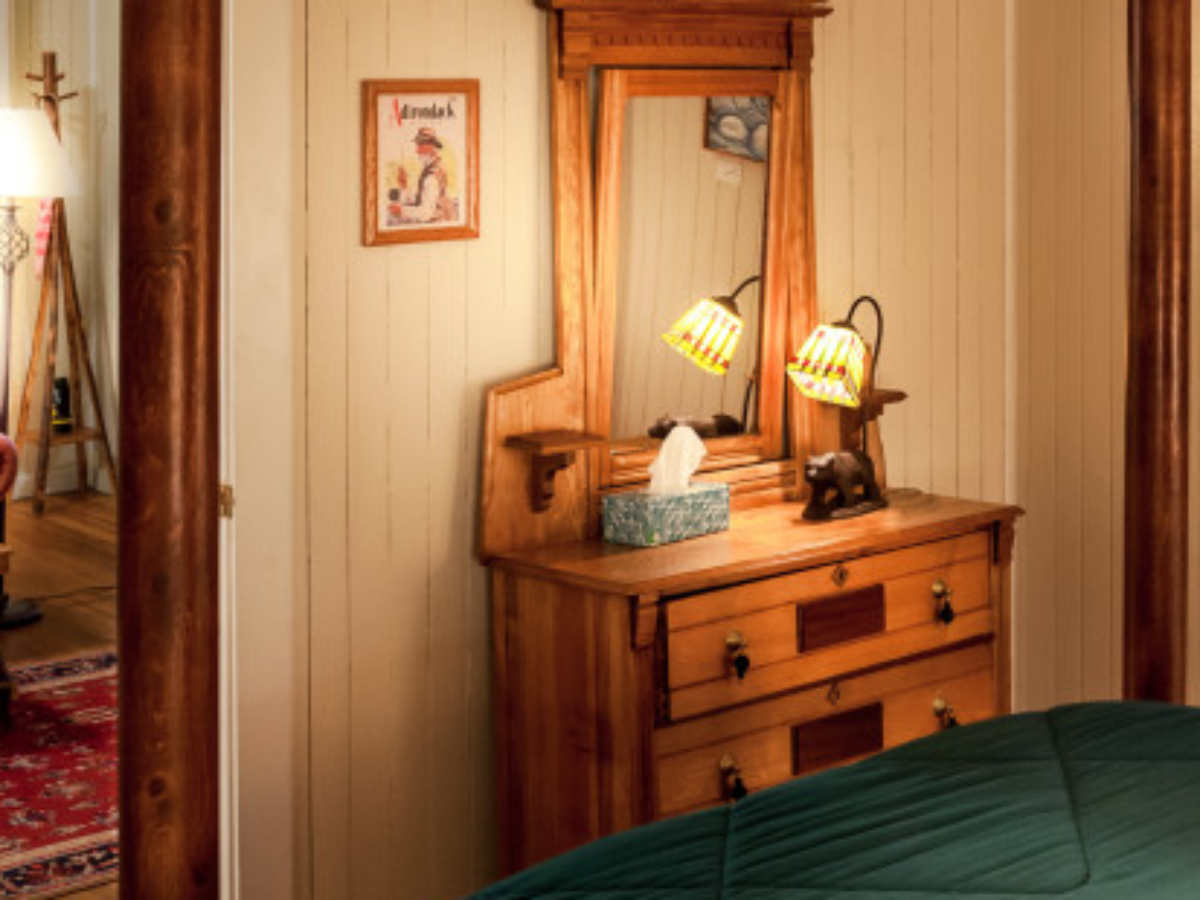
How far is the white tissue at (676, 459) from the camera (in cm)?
417.6
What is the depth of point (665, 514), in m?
4.123
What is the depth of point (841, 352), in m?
4.469
